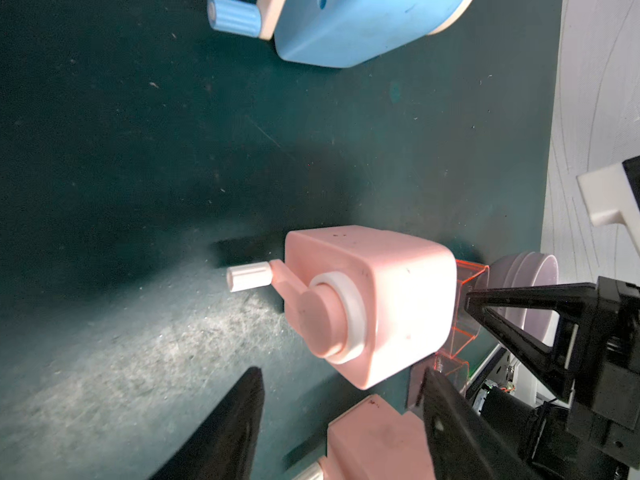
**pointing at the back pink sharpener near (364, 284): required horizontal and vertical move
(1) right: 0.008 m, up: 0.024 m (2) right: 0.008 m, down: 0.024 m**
1

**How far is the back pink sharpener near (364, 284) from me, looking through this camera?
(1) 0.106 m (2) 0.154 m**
1

